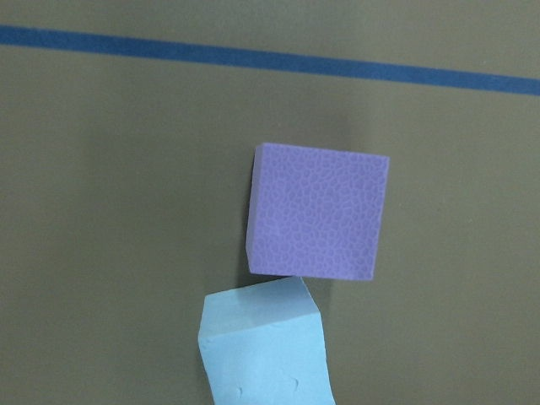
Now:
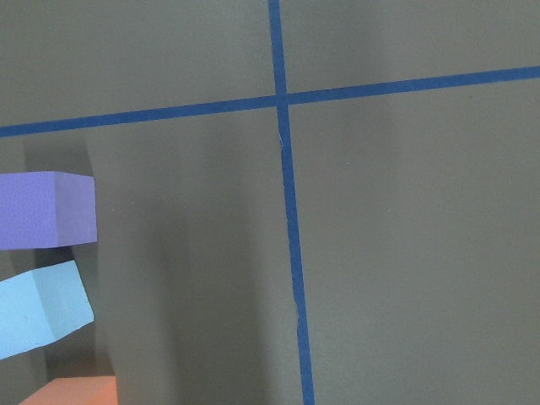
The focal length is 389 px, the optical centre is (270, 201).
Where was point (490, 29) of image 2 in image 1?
out of view
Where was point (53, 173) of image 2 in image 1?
[388, 161]
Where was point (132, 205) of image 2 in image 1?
[398, 207]
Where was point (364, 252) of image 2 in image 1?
out of view
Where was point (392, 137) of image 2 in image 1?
out of view
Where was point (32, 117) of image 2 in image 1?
[267, 45]
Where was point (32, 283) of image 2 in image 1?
[319, 332]
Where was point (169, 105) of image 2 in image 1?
[479, 69]
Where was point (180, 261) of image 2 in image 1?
[449, 291]
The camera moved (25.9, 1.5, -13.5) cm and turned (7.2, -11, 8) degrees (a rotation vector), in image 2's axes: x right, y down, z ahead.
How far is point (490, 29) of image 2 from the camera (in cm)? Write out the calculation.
In image 1: out of view, so can't triangulate
Depth ≈ 33.8 cm
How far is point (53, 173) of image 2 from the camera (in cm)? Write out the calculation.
In image 1: (388, 161)
Lens distortion: small
Corrected for the turn = (388, 161) rotated by (-7.2, 11, -8) degrees = (470, 186)
Disparity in x = 470 − 53 = 417 px
Pixels from centre = 470 − 270 = 200 px
Depth = (focal length × move right − pixels from centre × move ahead) / disparity = (389 × 25.9 − 200 × (-13.5)) / 417 = (10075.1 − (-2700)) / 417 = 12775.1 / 417 = 30.6 cm
